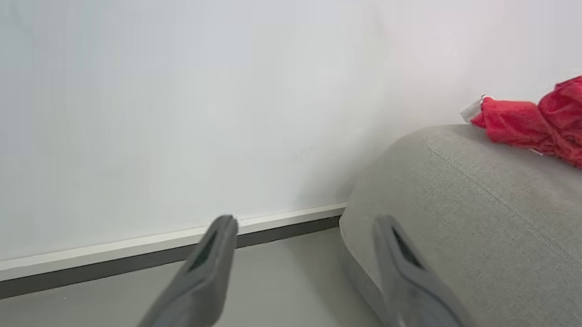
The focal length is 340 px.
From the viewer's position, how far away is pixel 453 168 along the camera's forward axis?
447mm

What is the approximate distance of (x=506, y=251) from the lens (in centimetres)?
36.8

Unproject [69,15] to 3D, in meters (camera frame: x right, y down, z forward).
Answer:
(-0.210, -0.141, 0.329)

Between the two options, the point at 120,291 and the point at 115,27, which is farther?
the point at 120,291

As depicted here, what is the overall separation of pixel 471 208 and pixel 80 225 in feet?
1.700

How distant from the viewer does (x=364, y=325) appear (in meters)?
0.567

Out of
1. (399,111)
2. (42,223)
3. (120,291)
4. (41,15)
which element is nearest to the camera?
(41,15)

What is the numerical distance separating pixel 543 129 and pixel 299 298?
0.459 metres

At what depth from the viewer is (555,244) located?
34.7cm

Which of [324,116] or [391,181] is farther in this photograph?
[324,116]

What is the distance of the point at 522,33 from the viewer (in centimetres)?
70.7

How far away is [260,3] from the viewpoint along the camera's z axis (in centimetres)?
41.5

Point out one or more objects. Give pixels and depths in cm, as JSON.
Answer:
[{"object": "clothing", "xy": [556, 123], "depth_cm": 42.3}, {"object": "seat", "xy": [515, 246], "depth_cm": 36.4}]

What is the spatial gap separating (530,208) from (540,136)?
0.129 metres

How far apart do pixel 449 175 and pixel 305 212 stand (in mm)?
318

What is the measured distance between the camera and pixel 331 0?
458 mm

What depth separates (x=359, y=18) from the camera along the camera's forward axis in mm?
494

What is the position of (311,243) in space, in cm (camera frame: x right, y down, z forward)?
(4.5, 17.6, 71.7)
